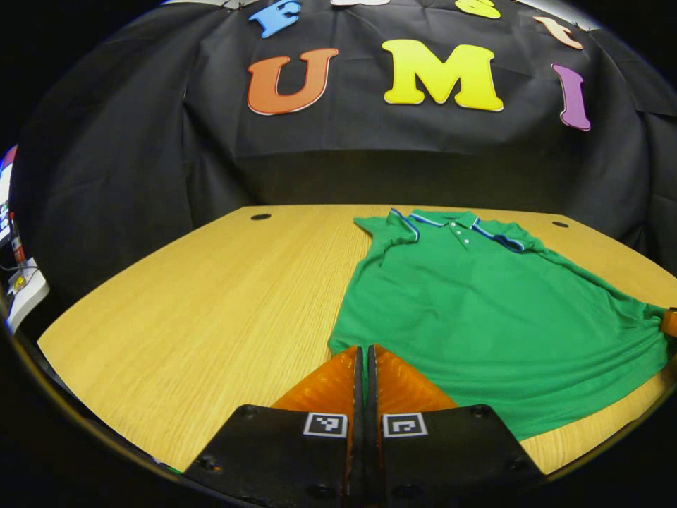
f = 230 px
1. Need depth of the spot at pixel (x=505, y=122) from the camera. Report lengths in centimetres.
about 39.6 cm
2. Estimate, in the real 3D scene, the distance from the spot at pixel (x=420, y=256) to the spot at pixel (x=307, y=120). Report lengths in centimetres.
about 55.0 cm
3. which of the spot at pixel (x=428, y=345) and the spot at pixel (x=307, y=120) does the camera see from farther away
the spot at pixel (x=307, y=120)
